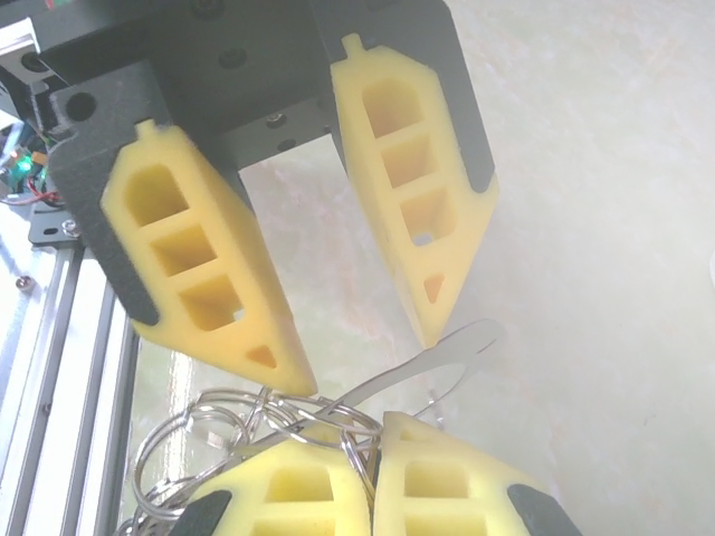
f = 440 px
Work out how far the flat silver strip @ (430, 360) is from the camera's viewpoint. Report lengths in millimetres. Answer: 298mm
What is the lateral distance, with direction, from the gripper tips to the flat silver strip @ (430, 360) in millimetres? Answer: 46mm to the right
